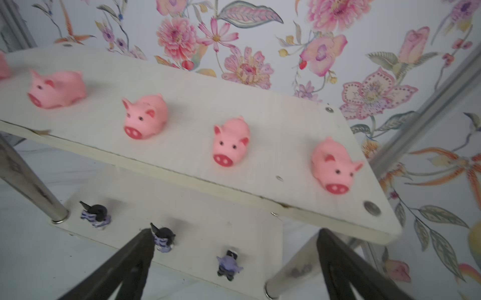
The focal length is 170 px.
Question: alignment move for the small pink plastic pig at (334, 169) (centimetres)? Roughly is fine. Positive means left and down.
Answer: -8, -1

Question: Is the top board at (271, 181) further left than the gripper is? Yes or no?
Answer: No.

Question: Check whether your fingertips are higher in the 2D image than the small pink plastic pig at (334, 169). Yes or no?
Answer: No.

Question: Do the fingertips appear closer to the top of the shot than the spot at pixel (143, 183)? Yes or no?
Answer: No.

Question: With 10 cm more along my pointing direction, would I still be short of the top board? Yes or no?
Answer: No.

